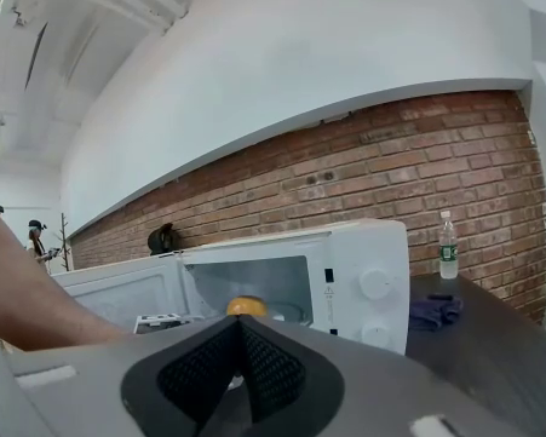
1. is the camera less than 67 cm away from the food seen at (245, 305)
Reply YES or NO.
YES
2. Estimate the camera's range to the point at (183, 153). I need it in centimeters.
84.8 cm
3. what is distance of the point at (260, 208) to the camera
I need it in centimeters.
84.4 cm
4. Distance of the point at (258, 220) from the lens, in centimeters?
84.9 cm
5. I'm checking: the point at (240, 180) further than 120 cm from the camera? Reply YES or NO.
NO
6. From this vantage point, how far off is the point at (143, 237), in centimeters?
119.1 cm
